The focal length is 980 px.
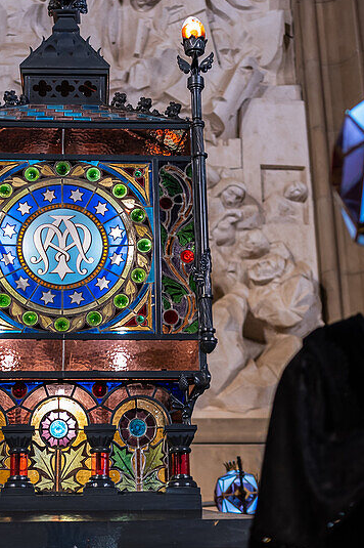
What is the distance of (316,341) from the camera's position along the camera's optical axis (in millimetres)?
1912

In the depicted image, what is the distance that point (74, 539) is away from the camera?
3527mm

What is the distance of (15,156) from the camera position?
14.9 feet

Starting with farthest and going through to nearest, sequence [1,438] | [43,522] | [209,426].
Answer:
1. [209,426]
2. [1,438]
3. [43,522]

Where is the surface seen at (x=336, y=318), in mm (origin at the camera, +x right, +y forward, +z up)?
(1101, 7078, -308)

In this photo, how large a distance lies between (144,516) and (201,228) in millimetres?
1342

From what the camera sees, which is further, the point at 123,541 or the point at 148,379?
the point at 148,379

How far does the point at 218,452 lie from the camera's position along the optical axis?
255 inches

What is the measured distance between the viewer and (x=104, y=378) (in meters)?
4.28

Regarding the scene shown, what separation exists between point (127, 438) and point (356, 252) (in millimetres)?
3376

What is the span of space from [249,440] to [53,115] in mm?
2819

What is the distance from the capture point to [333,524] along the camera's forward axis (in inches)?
69.8

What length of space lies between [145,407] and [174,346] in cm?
29

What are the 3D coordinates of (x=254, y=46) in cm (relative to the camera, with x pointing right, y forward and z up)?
(58, 779, 183)

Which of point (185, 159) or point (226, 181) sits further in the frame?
point (226, 181)

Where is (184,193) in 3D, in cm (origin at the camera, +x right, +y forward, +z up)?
(1, 466, 39)

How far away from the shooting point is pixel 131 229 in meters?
4.52

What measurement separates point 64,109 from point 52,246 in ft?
2.44

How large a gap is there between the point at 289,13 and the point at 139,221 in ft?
13.4

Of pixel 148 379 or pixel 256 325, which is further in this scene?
pixel 256 325

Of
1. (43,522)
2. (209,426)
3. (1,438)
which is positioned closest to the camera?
(43,522)

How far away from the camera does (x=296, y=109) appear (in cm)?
763

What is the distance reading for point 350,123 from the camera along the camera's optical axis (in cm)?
212
